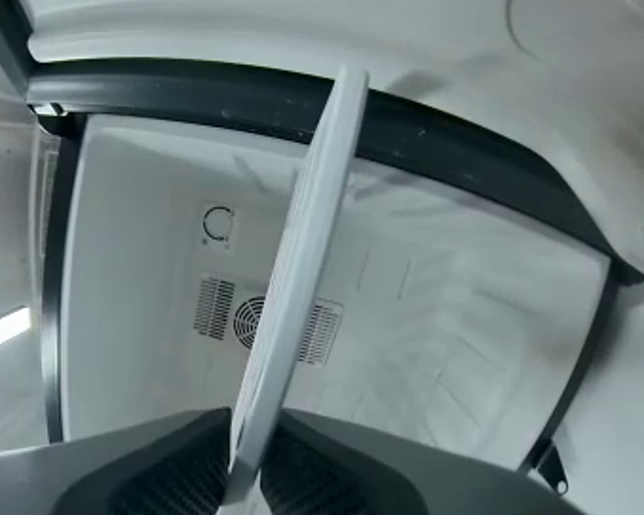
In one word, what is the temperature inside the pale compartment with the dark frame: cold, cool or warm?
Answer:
Unknown; a photo can't show it.
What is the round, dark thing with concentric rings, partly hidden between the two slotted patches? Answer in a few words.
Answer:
A round vent or fan grille
Identify whichever of the point near (289, 305) and the spot at (84, 430) lies farther from the camera. Answer in JSON.
Answer:
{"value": "spot at (84, 430)"}
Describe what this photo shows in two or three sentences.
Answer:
A gripper with dark, ridged fingers is holding a thin, pale panel or plate seen edge-on. Beyond it is a pale, box-like compartment with a dark frame, and its inner wall has vents and a round grille. Pale surfaces surround the compartment, and there is a bright light at the left.
